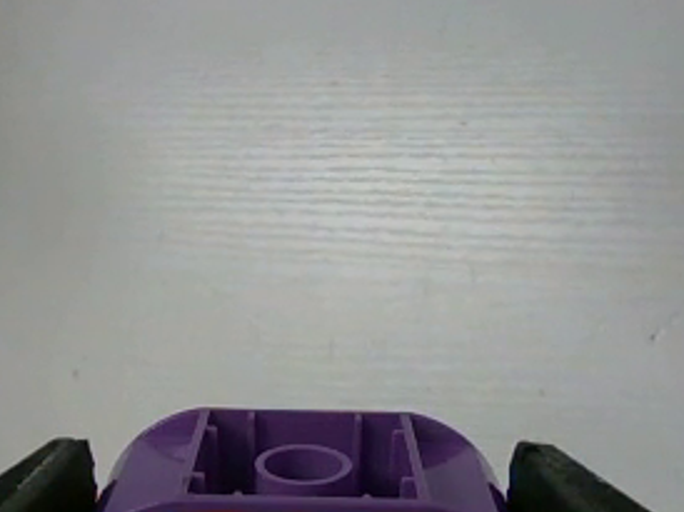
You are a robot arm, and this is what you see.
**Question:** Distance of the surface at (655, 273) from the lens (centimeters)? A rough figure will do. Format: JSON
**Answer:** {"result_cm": 29}

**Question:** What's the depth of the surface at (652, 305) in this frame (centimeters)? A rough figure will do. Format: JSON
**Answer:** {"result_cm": 29}

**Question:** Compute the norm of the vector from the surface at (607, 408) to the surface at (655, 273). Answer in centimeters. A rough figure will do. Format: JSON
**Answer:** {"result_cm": 4}

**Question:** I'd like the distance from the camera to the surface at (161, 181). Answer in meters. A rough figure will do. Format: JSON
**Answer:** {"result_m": 0.36}

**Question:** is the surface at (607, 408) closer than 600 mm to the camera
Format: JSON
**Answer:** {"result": true}

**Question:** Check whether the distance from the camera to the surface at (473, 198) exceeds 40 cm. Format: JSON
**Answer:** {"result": false}

